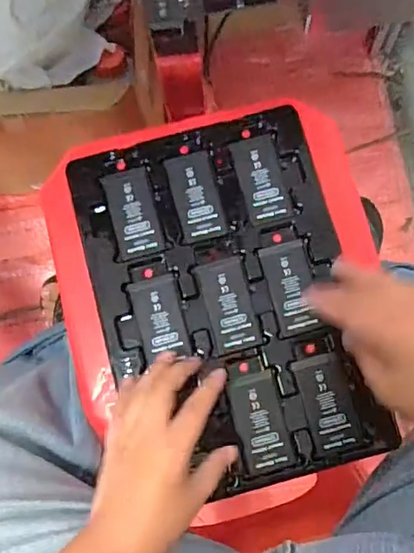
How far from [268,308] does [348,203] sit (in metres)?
0.129

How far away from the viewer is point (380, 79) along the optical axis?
3.344 ft

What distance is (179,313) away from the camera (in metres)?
0.480

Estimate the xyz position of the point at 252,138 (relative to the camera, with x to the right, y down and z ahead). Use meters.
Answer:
(0.044, -0.131, 0.508)

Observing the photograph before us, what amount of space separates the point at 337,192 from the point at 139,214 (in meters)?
0.189

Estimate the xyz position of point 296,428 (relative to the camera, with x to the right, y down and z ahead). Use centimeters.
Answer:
(7.8, 13.3, 45.3)

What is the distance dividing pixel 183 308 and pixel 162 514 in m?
0.186

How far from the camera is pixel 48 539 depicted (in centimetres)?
39.3

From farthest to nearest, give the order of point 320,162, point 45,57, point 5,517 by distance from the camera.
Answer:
point 45,57
point 320,162
point 5,517

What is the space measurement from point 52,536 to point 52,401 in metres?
0.156

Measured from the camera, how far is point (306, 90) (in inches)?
40.80

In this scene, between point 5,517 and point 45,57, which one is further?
point 45,57

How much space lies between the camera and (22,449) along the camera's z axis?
472mm

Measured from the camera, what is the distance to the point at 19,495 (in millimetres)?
442

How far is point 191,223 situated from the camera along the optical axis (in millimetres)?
496

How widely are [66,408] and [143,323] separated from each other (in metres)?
0.135

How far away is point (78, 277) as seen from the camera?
1.615ft

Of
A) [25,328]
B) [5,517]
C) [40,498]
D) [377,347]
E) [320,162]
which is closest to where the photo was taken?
[377,347]

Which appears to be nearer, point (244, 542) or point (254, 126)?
point (244, 542)

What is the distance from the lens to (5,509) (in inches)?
16.34

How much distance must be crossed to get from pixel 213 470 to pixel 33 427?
19.4 cm

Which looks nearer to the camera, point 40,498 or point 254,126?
point 40,498

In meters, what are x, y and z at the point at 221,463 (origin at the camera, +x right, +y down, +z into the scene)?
(0.011, 0.144, 0.398)
